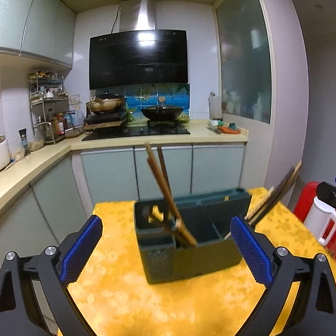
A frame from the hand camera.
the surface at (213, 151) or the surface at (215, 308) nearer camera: the surface at (215, 308)
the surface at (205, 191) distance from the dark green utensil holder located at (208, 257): 926 millimeters
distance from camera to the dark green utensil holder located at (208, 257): 257 millimeters
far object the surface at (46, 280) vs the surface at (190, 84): the surface at (190, 84)
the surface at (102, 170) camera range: 1031 millimeters
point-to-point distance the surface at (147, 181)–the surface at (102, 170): 312 millimeters
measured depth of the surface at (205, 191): 1162 millimeters
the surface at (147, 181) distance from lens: 1091 millimeters
